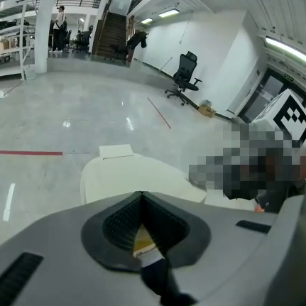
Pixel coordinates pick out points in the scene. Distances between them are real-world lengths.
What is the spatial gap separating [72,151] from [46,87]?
1395mm

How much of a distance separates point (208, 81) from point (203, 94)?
353 mm

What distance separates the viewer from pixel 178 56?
2646 mm

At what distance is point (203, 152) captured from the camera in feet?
4.23

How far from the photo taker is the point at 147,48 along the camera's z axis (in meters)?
3.98

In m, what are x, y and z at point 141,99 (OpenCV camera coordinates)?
(-0.177, -0.890, 1.649)

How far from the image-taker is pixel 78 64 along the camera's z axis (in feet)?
4.95

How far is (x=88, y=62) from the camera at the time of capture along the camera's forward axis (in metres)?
1.56

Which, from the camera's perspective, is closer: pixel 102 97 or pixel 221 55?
pixel 102 97

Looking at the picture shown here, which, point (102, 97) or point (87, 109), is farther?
point (102, 97)

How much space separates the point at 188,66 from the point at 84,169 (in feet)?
9.53

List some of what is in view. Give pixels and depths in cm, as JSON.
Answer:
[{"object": "lid", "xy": [115, 150], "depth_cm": 31.1}]

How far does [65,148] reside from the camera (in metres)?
0.62

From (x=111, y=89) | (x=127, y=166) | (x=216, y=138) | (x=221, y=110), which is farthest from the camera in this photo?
(x=221, y=110)

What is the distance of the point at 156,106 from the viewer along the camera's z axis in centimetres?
164.6

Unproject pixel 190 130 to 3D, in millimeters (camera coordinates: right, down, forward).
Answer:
(563, -329, 1546)

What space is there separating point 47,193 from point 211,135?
6.969ft

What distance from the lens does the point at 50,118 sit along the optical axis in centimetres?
69.0
